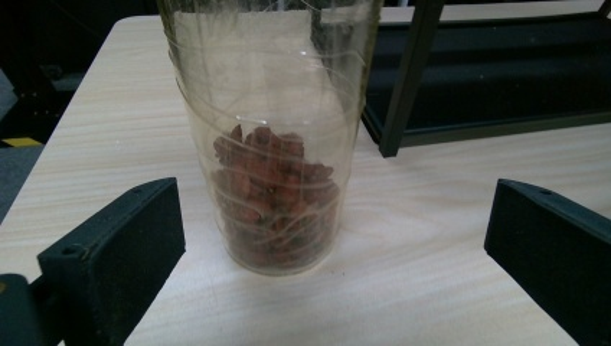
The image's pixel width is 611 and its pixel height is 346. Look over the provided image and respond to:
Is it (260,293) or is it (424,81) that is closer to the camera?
(260,293)

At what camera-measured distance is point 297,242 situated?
0.14 m

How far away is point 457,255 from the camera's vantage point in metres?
0.17

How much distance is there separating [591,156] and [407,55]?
17.4 cm

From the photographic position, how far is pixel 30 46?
1401 mm

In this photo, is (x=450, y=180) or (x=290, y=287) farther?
(x=450, y=180)

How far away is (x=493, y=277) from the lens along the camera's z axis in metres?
0.16

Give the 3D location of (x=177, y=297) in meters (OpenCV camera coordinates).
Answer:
(-0.062, 0.060, 0.151)

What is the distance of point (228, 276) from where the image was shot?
15.9 cm

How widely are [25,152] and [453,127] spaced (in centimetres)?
145.4

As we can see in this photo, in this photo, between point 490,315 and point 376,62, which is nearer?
point 490,315

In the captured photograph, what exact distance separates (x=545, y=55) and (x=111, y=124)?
1.392 ft

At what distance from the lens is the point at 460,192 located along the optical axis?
202 millimetres

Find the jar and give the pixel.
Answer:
[271, 137]

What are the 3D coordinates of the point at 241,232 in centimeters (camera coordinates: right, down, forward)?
(-2.9, 2.6, 13.8)

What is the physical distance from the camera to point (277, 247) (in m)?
0.14

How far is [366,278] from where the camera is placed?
16.0 centimetres

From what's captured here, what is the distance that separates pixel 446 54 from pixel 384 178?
0.19 meters

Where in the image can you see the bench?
(448,216)
